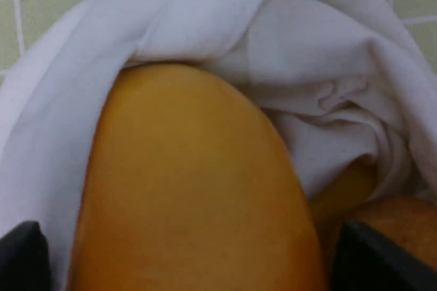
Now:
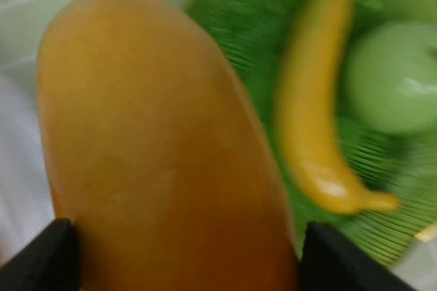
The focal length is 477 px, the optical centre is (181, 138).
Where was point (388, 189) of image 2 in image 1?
out of view
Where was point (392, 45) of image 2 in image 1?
out of view
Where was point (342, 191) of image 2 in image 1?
out of view
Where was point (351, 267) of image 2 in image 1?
on the gripper
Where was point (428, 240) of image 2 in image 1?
out of view
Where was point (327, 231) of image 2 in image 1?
on the gripper
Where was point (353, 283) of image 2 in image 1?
on the gripper
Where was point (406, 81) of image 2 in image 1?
out of view
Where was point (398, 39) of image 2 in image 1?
out of view
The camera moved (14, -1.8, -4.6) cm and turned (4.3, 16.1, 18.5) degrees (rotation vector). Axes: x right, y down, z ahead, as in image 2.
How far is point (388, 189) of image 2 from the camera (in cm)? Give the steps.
Match in image 1: out of view, so can't triangulate
Depth by eye ≈ 35.6 cm
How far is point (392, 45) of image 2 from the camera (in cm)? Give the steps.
Match in image 1: out of view, so can't triangulate
Depth by eye ≈ 31.2 cm
